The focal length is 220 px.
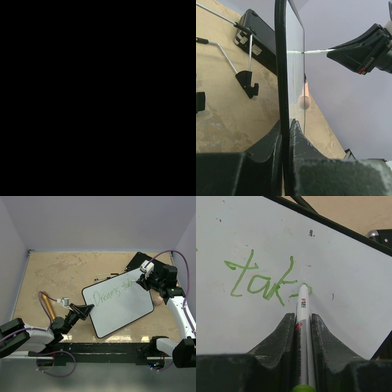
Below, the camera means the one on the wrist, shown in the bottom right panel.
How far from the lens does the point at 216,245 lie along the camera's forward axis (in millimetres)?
192

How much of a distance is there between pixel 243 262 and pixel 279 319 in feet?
0.212

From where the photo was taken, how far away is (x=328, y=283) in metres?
0.203

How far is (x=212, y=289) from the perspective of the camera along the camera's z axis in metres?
0.207

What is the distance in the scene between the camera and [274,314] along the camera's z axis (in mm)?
215

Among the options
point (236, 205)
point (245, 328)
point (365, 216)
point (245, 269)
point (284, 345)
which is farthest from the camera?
point (365, 216)

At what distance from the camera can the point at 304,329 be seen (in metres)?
0.118

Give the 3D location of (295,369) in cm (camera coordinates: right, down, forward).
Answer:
(0.1, 3.1, 8.9)

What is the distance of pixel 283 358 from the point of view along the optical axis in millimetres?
77

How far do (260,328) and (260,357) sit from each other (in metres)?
0.144

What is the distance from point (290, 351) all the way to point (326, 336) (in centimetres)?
2.0

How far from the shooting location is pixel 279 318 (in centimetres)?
21.7

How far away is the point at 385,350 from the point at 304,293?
8.72 inches

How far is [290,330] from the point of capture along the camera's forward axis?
0.358ft

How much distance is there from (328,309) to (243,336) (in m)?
0.090

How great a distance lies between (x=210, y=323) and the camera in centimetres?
22.1

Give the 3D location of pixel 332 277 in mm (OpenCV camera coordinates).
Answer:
(36, -16, 201)

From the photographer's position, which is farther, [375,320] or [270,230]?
[375,320]

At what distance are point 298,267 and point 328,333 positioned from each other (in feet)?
0.338

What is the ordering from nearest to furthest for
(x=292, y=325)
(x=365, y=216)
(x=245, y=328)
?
(x=292, y=325), (x=245, y=328), (x=365, y=216)

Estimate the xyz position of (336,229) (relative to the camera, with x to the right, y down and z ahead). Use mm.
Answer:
(37, -55, 184)

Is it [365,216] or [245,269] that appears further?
[365,216]

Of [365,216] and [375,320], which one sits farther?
[365,216]
